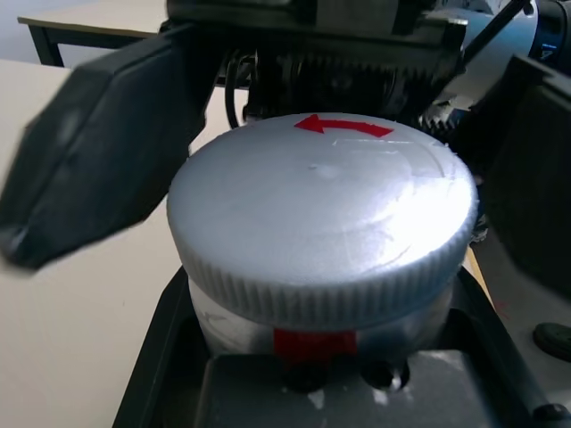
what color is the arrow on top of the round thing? red
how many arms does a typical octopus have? eight arms
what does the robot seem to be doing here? it seems to be lining up its gripper to grab or twist the round ridged lid.
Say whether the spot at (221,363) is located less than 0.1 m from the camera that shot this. yes
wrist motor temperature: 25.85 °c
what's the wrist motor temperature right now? the wrist motor is at 25.85 °c.
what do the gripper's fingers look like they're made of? they look like they're made of black plastic or rubber.
